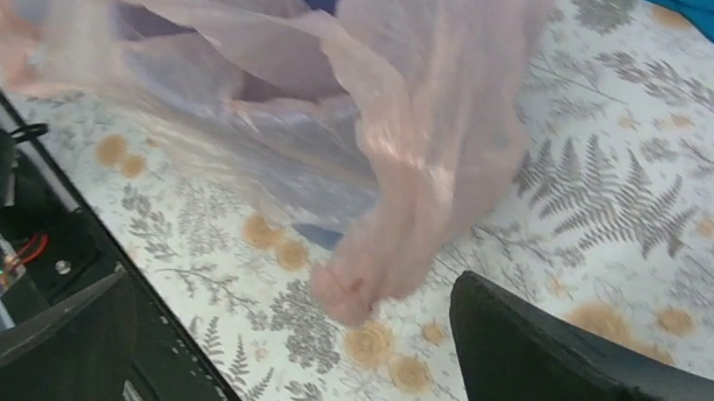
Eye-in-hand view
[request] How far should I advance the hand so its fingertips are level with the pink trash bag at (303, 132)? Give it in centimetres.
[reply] 11.2
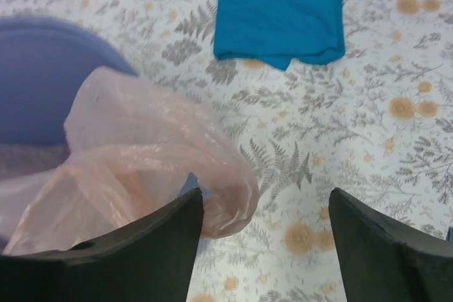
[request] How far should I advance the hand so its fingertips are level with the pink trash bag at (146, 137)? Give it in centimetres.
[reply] 2.3
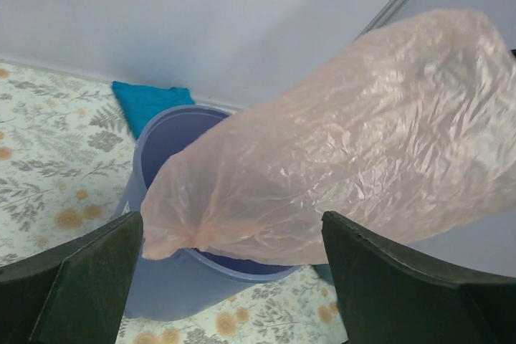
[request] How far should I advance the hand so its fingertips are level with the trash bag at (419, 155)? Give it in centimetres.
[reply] 7.9
